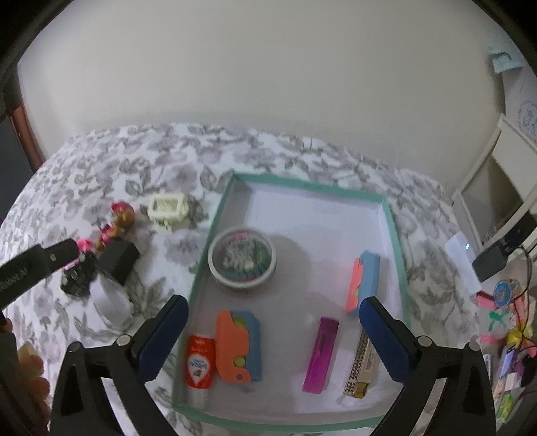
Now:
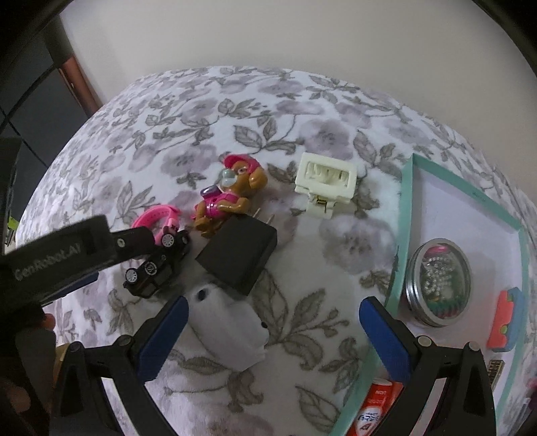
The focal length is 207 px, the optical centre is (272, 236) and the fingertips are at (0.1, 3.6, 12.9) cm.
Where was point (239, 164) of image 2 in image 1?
[118, 208]
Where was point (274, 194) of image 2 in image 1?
[141, 223]
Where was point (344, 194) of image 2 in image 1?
[173, 215]
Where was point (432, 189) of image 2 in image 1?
[262, 195]
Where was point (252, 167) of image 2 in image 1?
[124, 209]
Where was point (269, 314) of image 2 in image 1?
[135, 296]
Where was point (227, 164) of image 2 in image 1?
[113, 209]
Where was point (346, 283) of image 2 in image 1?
[179, 272]
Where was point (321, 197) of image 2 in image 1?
[159, 220]
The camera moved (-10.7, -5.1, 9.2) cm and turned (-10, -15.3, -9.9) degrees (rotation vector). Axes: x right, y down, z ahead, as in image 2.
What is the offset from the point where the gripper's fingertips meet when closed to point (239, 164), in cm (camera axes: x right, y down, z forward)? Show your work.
Same point in image 1: (118, 208)
Lens distortion: too large to triangulate
Estimated depth ≈ 17.1 cm
Right of the camera ≈ -2.9 cm
Down from the camera ≈ -6.2 cm
Offset = (right, down, depth) − fingertips = (-2.9, -6.2, 17.1) − (0.1, 3.6, 12.9) = (-3.0, -9.8, 4.2) cm
Between the fingers? no
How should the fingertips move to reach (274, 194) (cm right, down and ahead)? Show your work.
Same point in image 1: (141, 223)
Lens distortion: too large to triangulate
Estimated depth ≈ 19.1 cm
Right of the camera = (x − centre x) × depth ÷ focal length = (274 − 272) × 19.1 ÷ 207 = 0.2 cm
Down from the camera = (y − centre y) × depth ÷ focal length = (194 − 236) × 19.1 ÷ 207 = -3.9 cm
Offset = (right, down, depth) − fingertips = (0.2, -3.9, 19.1) − (0.1, 3.6, 12.9) = (0.1, -7.5, 6.2) cm
Between the fingers? no
